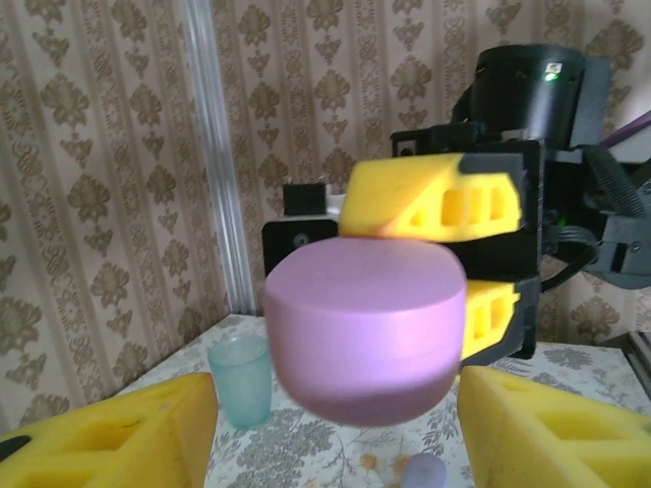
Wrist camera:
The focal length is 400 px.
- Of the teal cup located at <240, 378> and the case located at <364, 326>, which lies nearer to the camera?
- The case.
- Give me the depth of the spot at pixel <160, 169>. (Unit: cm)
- Roughly 70.1 centimetres.
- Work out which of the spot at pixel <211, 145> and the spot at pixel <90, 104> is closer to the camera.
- The spot at pixel <90, 104>.
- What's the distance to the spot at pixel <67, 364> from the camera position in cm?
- Roughly 54.7 centimetres.
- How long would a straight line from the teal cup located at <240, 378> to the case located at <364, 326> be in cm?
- Roughly 44.5 centimetres.
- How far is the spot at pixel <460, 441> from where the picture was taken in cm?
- Roughly 44.1 centimetres.
